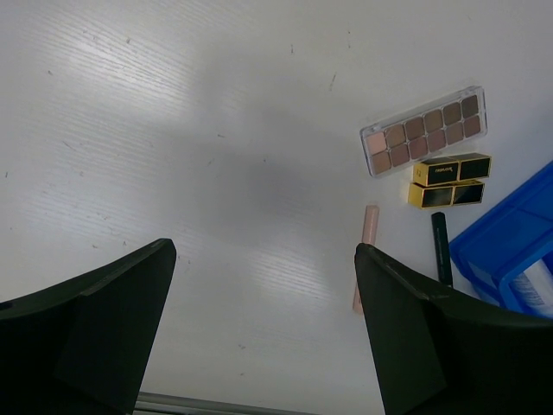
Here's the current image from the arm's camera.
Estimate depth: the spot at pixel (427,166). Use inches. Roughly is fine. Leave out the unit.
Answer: 13
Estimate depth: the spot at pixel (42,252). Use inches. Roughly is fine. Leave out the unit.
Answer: 12
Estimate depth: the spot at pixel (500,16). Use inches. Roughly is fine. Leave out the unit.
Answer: 13
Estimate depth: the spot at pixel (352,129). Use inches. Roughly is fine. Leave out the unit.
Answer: 13
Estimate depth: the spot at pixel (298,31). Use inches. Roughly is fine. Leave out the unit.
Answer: 11
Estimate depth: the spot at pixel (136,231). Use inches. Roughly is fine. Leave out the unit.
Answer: 12
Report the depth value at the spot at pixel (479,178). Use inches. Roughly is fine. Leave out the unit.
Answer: 14
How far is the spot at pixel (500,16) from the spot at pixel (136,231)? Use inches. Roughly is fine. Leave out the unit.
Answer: 16
